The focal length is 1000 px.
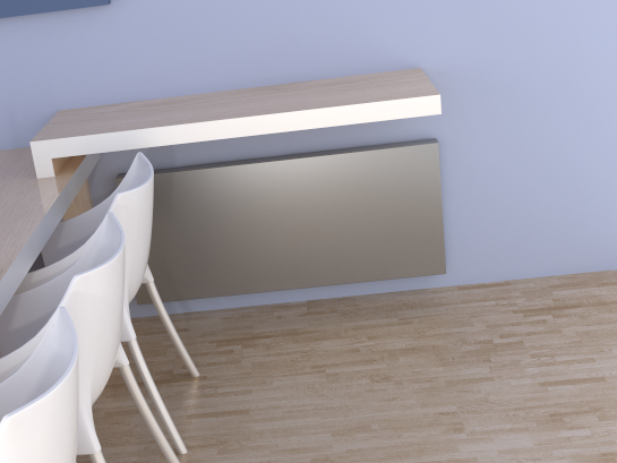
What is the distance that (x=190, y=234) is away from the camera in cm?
367

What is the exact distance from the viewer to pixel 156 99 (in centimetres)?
357

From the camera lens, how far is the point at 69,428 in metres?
1.75

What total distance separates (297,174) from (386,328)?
0.63 metres

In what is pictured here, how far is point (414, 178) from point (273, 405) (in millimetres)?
1017

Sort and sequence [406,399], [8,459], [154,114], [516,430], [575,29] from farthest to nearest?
[575,29]
[154,114]
[406,399]
[516,430]
[8,459]

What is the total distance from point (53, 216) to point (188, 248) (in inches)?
33.8

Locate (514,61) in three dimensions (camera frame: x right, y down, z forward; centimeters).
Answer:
(71, -59, 357)

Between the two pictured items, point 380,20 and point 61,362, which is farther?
point 380,20

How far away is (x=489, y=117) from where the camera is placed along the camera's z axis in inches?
143

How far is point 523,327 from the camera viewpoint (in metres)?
3.46

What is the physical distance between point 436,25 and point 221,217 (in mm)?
1013

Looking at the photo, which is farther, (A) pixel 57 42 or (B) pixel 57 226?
(A) pixel 57 42

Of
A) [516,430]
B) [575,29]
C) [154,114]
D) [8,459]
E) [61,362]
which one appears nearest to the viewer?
[8,459]

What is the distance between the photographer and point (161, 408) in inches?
112

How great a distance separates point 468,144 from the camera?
12.0 feet

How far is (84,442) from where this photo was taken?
222 cm

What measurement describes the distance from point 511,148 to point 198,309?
51.5 inches

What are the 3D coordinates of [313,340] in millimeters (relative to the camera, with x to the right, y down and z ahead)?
(15, 381, 3518)

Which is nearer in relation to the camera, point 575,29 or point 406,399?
point 406,399

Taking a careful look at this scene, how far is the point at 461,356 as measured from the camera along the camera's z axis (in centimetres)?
330

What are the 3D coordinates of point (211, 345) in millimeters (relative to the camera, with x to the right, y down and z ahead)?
(-347, 407, 3554)

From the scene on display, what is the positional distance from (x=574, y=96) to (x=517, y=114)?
0.66ft
